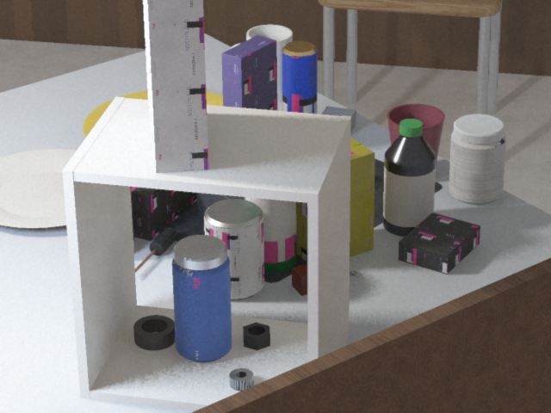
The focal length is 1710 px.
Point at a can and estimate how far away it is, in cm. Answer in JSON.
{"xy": [300, 77], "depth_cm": 254.4}
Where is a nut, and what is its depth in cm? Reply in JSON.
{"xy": [256, 335], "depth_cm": 204.5}
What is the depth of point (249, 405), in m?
1.624
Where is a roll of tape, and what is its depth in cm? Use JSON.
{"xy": [151, 338], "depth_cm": 204.2}
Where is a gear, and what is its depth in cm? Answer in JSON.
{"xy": [241, 379], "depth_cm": 197.1}
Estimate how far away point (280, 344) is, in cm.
205.9
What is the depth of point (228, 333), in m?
2.023
